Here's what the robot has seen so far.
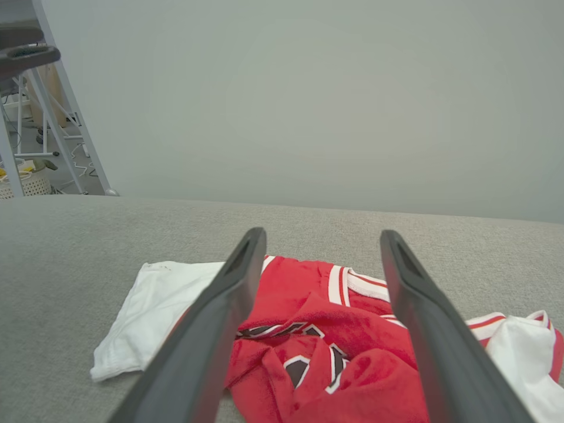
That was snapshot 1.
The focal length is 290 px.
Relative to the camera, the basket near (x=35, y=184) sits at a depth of 1383 mm.
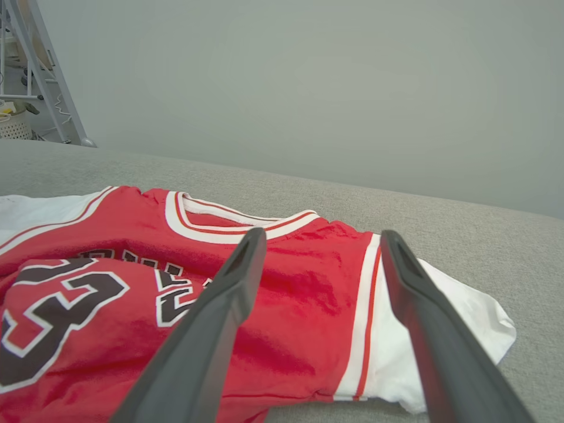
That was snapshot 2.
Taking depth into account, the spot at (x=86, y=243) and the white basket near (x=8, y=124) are 1483 mm apart.
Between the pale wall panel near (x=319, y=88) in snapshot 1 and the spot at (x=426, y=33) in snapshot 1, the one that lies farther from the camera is the pale wall panel near (x=319, y=88) in snapshot 1.
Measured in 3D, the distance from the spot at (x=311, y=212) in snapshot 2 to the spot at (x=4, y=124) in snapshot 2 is 1548 mm.
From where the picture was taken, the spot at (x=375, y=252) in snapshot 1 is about 323 mm away.
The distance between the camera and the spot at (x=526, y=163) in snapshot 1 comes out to 496 mm.
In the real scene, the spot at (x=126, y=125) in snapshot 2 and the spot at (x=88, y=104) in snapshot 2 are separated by 105 mm, point to point.
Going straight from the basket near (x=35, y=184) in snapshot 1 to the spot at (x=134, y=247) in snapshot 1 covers 1385 mm.
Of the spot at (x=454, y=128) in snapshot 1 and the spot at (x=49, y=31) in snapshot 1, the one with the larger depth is the spot at (x=49, y=31) in snapshot 1.
